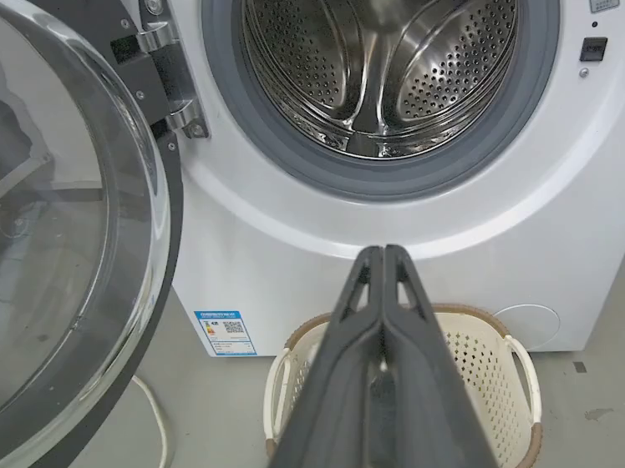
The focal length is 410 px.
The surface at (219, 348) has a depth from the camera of 0.679 meters.
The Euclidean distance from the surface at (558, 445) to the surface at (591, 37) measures 0.511 meters.
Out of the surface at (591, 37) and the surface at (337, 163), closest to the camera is the surface at (591, 37).
